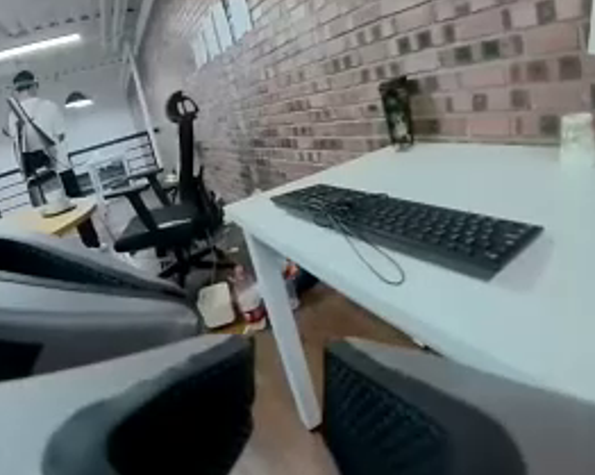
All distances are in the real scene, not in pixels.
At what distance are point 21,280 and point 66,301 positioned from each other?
1.5 cm

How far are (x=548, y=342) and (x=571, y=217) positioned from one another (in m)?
0.24

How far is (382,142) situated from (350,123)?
0.546ft

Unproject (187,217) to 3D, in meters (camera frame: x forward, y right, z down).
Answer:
(1.860, -0.612, -0.103)

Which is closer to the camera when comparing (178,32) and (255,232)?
(255,232)

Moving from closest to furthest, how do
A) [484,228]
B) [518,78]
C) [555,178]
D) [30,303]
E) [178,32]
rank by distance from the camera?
1. [30,303]
2. [484,228]
3. [555,178]
4. [518,78]
5. [178,32]

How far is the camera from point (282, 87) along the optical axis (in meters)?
1.49

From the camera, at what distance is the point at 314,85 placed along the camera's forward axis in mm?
1281

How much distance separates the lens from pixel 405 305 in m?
0.34

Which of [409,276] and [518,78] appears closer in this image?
[409,276]

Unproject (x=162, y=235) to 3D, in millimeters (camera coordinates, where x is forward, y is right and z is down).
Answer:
(1787, -726, 3)

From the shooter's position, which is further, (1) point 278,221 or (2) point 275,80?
(2) point 275,80

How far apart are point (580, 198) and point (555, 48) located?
362mm

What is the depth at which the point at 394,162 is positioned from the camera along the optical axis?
2.684 feet

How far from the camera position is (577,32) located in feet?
1.57

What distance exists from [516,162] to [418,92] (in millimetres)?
394

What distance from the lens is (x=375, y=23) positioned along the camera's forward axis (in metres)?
0.89

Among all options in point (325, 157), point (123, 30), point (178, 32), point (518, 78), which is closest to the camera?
point (518, 78)

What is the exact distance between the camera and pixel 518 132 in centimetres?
69.1

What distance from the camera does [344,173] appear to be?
82.7 centimetres

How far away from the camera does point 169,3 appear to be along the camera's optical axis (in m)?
2.60

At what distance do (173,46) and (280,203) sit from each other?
122.07 inches

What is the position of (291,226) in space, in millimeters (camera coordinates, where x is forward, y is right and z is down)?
(601, -10, -19)
